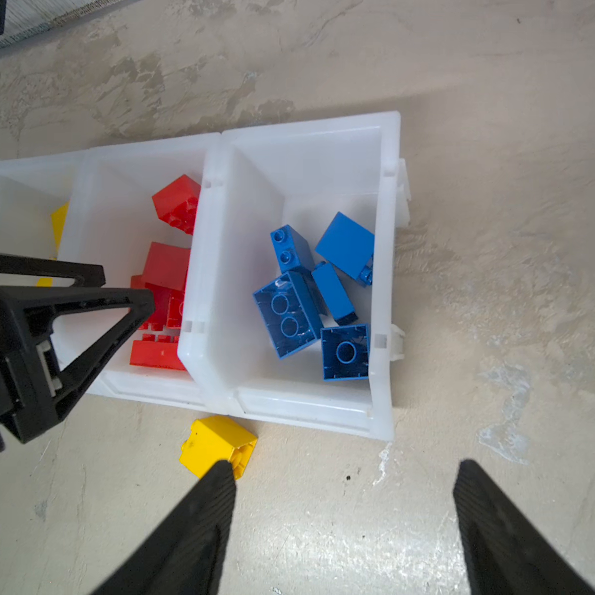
1. Which direction, left or right, aligns the end effector with the blue studded plastic brick at pixel 286,302?
left
2. How far is the yellow lego at pixel 219,441 from the end effector fingertips? Report lengths in inches. Round it.
7
3. Is the smaller slope-topped blue brick at pixel 345,341 positioned less than 3 inches from the arm's fingertips?
no
4. With 9 inches more along my pointing direction, would I still be short of the blue studded plastic brick at pixel 286,302?
no
